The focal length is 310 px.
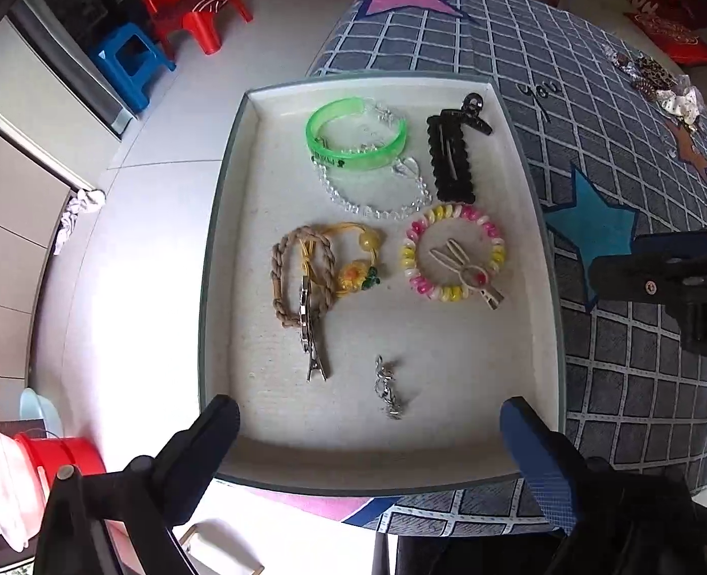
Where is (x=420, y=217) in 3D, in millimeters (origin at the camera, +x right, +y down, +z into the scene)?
(43, -47, 199)

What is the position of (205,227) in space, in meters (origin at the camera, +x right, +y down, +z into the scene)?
(-0.451, -0.185, 0.865)

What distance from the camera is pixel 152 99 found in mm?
1087

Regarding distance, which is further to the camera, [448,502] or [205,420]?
[448,502]

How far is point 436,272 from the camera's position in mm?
192

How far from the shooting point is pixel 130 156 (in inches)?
39.29

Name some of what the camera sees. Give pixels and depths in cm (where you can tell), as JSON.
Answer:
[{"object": "tray", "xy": [224, 245], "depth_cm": 19.6}, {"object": "bangle", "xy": [358, 136]}]

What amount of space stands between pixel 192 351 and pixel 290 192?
0.74 m

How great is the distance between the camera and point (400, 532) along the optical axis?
159 millimetres

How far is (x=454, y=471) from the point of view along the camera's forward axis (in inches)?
5.83

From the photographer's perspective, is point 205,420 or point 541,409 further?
point 541,409

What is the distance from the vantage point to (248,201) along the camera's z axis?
0.723 ft

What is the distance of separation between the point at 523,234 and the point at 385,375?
0.13 metres

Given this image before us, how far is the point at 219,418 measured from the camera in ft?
0.29

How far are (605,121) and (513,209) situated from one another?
0.21 m

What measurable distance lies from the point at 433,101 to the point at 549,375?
229 millimetres

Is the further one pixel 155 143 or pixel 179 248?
pixel 155 143

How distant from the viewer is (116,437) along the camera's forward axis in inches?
28.81
